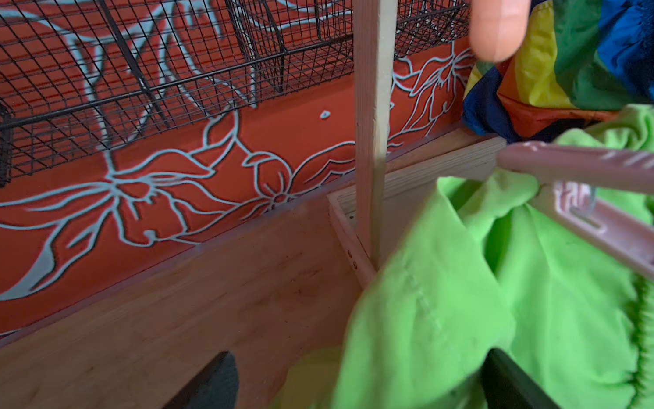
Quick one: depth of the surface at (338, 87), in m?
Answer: 0.503 m
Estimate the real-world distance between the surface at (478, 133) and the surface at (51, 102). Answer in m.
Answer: 0.681 m
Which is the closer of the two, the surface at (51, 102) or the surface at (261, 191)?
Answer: the surface at (51, 102)
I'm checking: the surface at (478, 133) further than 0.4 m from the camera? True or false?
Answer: true
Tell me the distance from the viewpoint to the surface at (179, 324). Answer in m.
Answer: 0.438 m
